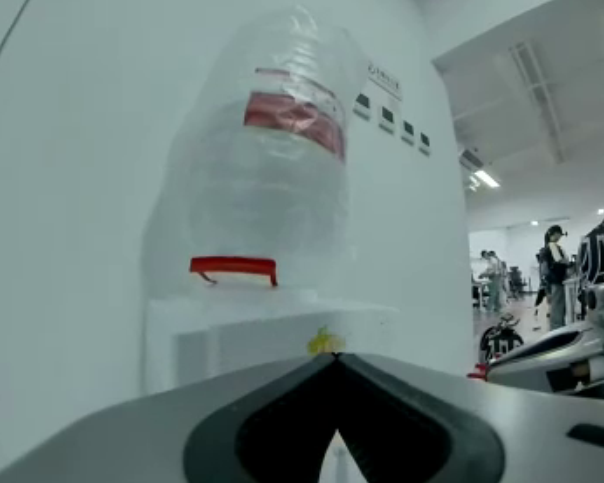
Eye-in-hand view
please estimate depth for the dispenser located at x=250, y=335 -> About 22.7 centimetres.
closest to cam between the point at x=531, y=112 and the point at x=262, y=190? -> The point at x=262, y=190 is closest.
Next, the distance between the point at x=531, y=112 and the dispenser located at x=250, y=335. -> 501.4 centimetres
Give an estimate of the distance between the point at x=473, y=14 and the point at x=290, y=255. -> About 185.4 centimetres.
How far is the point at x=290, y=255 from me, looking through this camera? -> About 32.7 centimetres from the camera.
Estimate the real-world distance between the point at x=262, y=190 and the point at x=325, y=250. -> Around 11.4 centimetres.
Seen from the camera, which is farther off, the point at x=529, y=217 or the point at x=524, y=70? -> The point at x=529, y=217, by depth.
